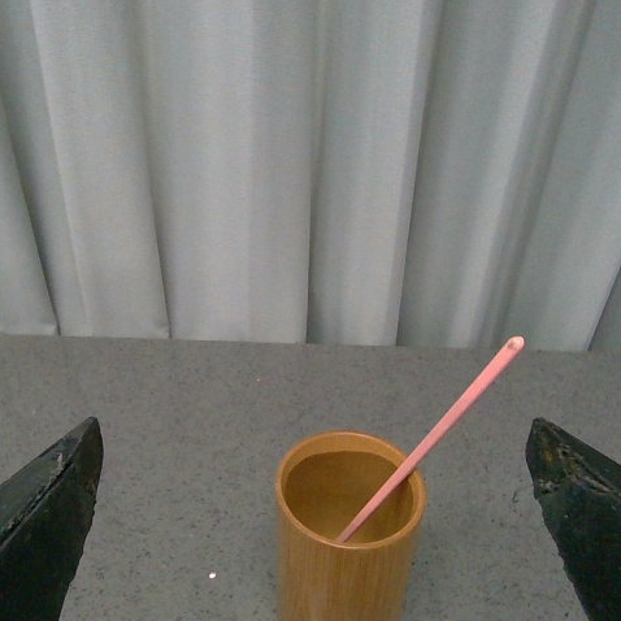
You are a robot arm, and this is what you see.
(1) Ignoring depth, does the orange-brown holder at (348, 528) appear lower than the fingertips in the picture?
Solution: Yes.
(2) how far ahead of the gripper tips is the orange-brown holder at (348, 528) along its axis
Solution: 127 millimeters.
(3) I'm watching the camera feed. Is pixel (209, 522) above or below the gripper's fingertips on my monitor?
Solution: Below.
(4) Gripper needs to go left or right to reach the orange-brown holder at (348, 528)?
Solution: Right.
